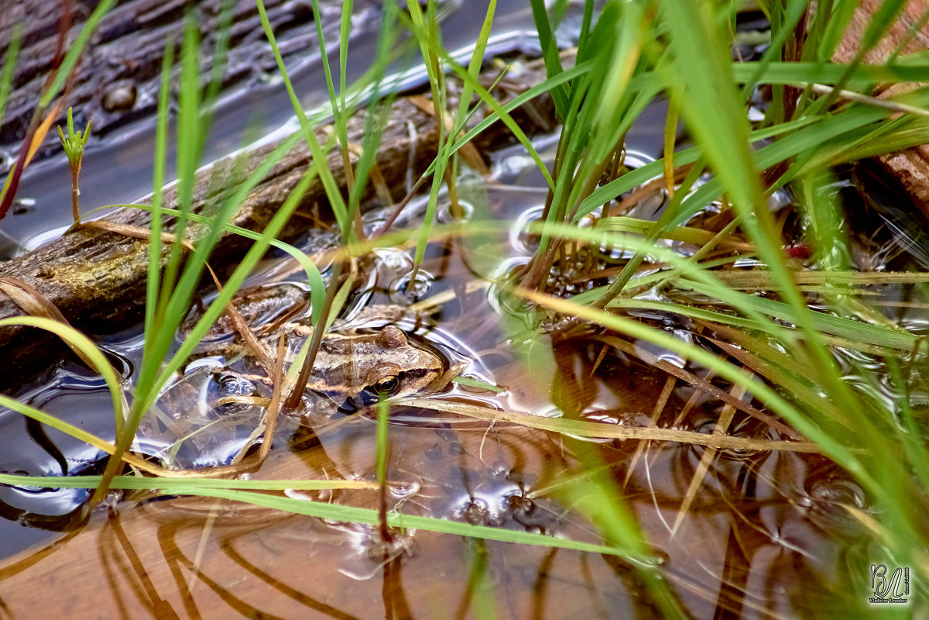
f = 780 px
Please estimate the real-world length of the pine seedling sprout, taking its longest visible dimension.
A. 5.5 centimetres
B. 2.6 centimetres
B
